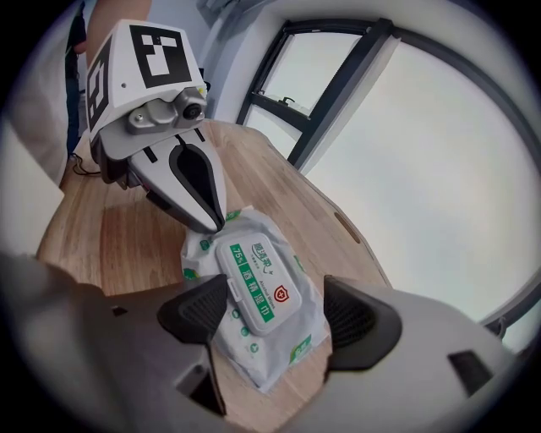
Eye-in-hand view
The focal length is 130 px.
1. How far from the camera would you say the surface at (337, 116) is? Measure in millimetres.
Approx. 591 mm.
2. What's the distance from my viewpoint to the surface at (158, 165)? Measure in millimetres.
Approx. 75 mm.
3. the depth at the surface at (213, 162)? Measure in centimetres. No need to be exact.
Approx. 13 cm.
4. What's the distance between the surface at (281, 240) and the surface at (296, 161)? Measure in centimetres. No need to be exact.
Approx. 73 cm.
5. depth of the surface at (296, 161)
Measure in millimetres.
Approx. 772 mm.
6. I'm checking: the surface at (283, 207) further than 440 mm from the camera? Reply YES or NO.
NO.
